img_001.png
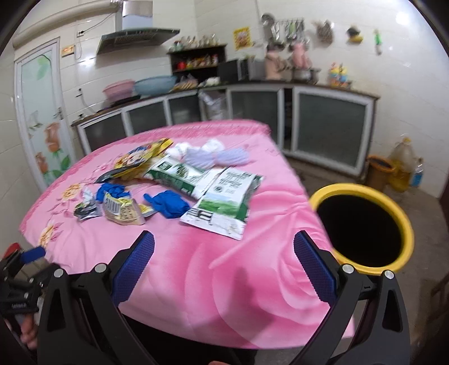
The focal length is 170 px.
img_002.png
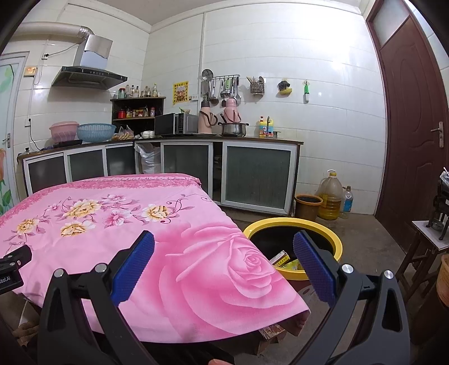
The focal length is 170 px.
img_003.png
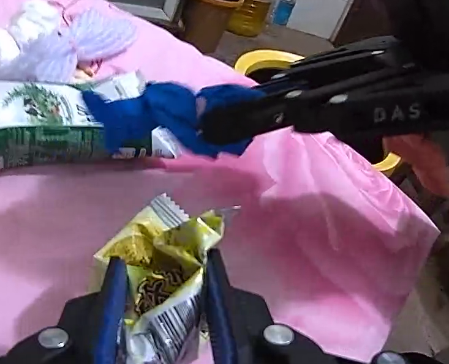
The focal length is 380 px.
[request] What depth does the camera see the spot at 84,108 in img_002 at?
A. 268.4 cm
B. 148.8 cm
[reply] B
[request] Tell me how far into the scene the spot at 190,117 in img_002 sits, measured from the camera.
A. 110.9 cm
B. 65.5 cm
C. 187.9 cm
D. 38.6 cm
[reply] C
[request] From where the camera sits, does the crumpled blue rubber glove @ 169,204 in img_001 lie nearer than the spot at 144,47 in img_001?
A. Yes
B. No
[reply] A
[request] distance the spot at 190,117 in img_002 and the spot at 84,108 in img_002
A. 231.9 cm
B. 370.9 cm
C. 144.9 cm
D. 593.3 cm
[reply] C
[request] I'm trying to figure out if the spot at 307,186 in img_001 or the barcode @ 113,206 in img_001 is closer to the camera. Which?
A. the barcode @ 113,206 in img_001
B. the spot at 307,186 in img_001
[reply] A
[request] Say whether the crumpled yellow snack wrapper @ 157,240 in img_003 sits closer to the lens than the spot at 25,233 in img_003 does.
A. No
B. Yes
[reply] B
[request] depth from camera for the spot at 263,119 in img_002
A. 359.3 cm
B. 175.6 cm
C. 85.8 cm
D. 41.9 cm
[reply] B
